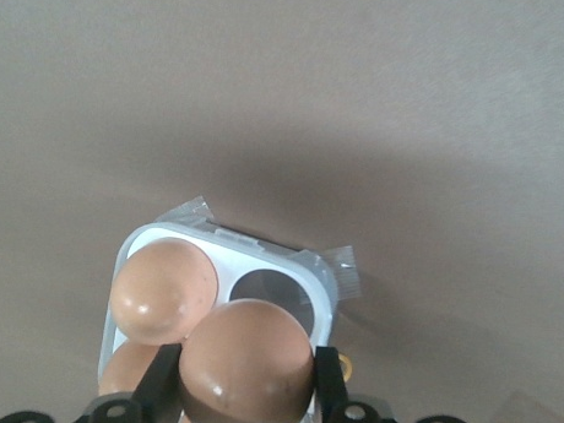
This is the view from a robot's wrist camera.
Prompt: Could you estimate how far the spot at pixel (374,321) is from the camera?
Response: about 23 centimetres

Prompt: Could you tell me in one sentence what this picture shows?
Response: A dark gripper is at the brown egg in front, with more brown eggs and a white holder taped to a plain grey-brown surface behind it.

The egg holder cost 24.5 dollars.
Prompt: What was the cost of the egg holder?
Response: 24.5 dollars

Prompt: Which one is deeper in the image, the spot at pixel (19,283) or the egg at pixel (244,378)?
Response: the spot at pixel (19,283)

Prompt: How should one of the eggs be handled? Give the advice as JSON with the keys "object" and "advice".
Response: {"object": "egg", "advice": "Grip it gently and evenly around its sides, lift it slowly, and set it down softly so the shell doesn't crack."}

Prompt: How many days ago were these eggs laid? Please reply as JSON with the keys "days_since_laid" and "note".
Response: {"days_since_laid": null, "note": "The photo can't show when the eggs were laid, so I can't tell."}

